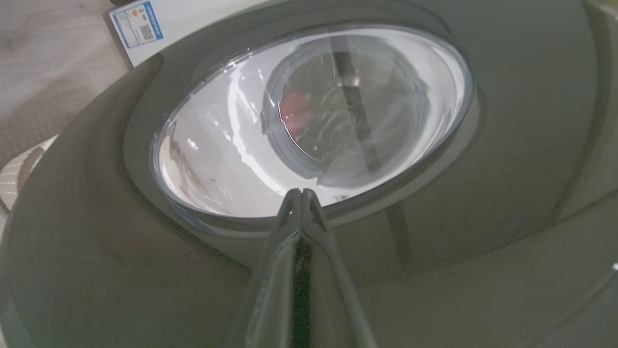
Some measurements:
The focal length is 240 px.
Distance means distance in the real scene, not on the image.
[INFO] the spot at pixel (203, 14) → the spot at pixel (194, 19) length: 23 millimetres
[INFO] camera-to-spot at pixel (203, 14) distance: 446 millimetres
[INFO] the spot at pixel (194, 19) camera range: 456 millimetres
